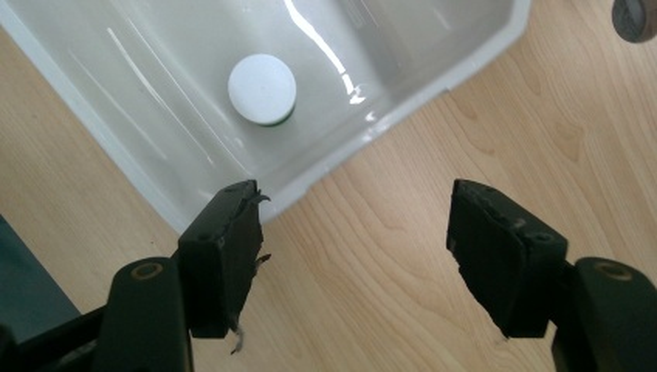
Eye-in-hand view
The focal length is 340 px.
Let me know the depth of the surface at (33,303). 0.261 m
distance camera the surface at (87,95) 0.135 m
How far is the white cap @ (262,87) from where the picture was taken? 0.189 m
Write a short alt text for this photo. Open black gripper fingers above a wood-grain surface, beside a pale tray holding a round white object.
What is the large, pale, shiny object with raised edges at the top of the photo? It is a plastic tray or bin.
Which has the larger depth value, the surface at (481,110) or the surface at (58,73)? the surface at (481,110)
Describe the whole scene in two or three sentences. A robot gripper with two worn black fingers is seen from above, open over a light wood-grain surface. A pale plastic tray sits at the top of the view with a small round white object inside it. Part of a dark rounded object shows in the top right corner, and a dark teal area shows at the left edge.
